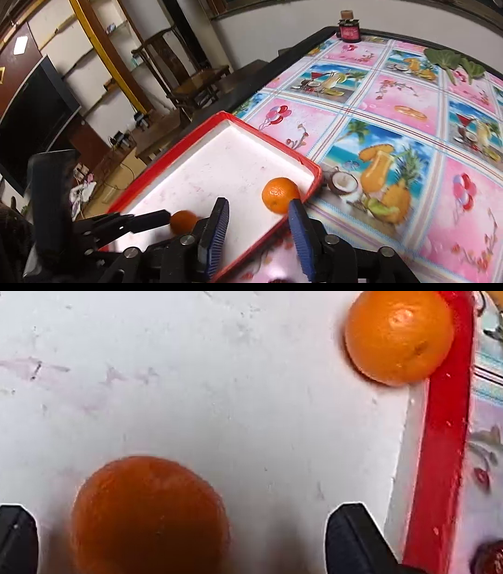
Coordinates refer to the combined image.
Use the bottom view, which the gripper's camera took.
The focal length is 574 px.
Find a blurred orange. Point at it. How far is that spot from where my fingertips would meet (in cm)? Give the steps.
Where the fingertips would meet: pixel (179, 515), depth ≈ 13.1 cm
Blurred orange: pixel (149, 531), depth ≈ 11.7 cm
Forward = object depth - fingertip depth = 11.7 - 13.1 = -1.4 cm
Right of the fingertips ≈ -0.6 cm
Down from the fingertips ≈ 0.0 cm
Straight-line distance = √(forward² + right² + down²) = √((-1.4)² + (-0.6)² + 0.0²) = 1.5 cm
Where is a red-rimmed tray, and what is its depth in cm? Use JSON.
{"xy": [442, 428], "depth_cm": 16.3}
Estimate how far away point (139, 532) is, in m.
0.117
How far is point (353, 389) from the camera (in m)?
0.186
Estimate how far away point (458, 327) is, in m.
0.180
